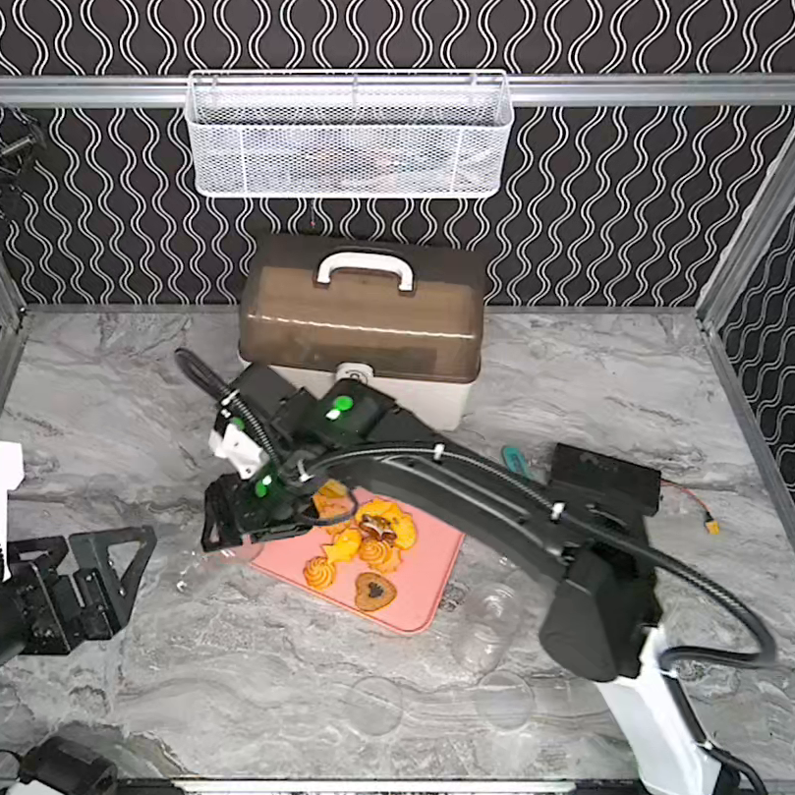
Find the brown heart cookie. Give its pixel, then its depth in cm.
(370, 591), 90.9 cm
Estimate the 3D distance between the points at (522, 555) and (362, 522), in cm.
42.2
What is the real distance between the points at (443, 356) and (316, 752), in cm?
52.6
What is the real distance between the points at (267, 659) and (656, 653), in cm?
45.3
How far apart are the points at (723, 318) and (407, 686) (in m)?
0.843
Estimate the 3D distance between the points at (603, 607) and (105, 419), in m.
0.804
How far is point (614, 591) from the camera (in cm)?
50.4
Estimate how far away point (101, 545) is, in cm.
46.6
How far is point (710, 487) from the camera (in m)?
1.017
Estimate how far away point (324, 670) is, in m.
0.860
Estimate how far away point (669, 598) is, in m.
0.915
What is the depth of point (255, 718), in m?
0.827
